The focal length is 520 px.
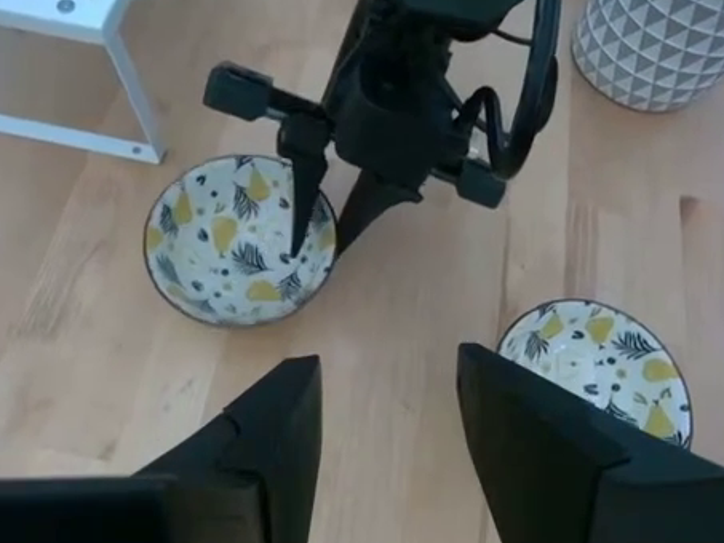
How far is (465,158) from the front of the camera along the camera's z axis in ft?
0.960

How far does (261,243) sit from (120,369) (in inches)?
4.91

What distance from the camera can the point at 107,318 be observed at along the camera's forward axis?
1.122 feet

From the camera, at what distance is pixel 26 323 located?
1.098 ft

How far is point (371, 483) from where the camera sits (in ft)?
1.060

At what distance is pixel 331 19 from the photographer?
461 millimetres

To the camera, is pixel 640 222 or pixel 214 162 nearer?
pixel 214 162

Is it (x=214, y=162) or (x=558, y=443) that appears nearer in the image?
(x=558, y=443)

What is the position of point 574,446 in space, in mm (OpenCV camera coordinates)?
(26, 22, 65)

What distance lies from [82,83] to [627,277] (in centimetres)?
45.6

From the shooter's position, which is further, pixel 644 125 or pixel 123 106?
pixel 644 125

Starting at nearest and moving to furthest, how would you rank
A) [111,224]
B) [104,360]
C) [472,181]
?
[472,181]
[104,360]
[111,224]

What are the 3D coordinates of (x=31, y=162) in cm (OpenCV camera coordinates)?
(-25.2, -8.3, 37.8)

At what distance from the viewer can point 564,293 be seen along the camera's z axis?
15.24 inches

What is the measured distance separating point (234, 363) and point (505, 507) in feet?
0.917

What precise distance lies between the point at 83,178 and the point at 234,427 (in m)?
0.375

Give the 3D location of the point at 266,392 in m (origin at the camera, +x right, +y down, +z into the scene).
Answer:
(-0.015, 0.019, 0.082)

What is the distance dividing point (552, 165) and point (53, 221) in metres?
0.387

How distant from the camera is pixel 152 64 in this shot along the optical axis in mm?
424

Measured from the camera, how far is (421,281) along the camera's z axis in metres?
0.378

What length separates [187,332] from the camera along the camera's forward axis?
1.132ft

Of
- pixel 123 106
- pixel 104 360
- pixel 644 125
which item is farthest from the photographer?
pixel 644 125

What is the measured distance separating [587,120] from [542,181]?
79 millimetres
